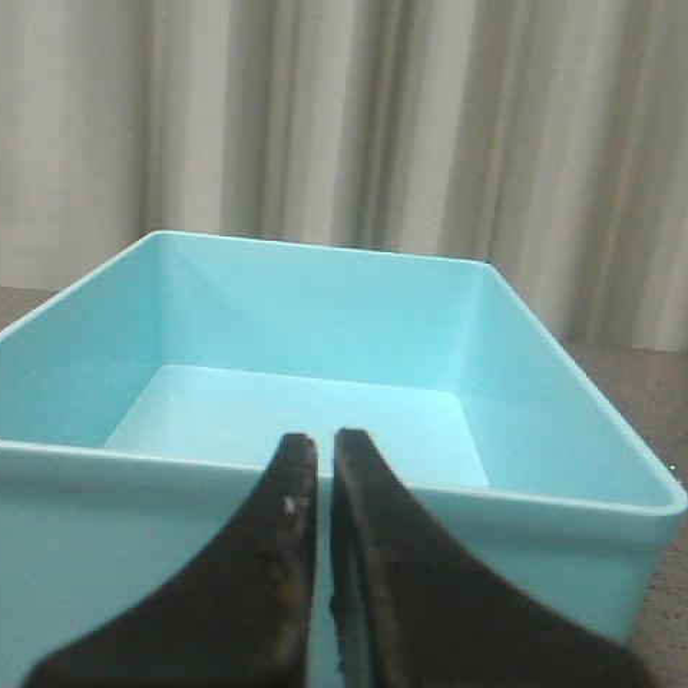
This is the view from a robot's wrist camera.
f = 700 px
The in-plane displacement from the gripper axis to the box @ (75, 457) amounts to 7 centimetres left and 4 centimetres down.
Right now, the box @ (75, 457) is 11 centimetres from the gripper tips.
